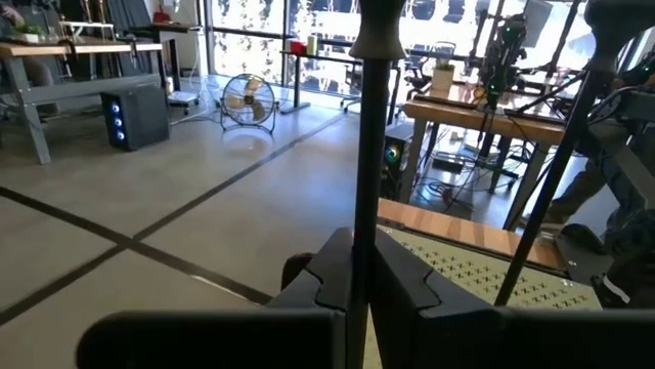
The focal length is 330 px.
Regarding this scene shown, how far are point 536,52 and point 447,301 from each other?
329.6cm

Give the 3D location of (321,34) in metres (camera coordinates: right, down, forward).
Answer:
(-0.109, -2.048, 4.418)

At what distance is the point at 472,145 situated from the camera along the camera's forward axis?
10.473ft

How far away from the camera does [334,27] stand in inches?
171.54

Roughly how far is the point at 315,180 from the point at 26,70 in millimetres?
2327

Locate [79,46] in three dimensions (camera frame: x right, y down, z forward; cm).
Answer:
(-180.3, -101.3, 235.5)

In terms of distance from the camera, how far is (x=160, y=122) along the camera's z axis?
10.201ft

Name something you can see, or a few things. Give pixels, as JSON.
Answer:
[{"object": "cup", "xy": [378, 30]}]

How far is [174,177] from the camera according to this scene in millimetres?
2531

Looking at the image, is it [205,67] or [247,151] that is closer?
[247,151]

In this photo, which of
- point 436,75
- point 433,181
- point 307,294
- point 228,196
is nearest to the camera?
point 307,294

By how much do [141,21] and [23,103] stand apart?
1.626 meters

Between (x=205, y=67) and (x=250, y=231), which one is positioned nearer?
(x=250, y=231)

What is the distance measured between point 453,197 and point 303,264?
2250mm

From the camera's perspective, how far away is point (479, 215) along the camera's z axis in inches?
90.16

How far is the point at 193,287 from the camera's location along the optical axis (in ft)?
5.046

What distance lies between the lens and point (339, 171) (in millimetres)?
2906

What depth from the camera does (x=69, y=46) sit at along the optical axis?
2.311m
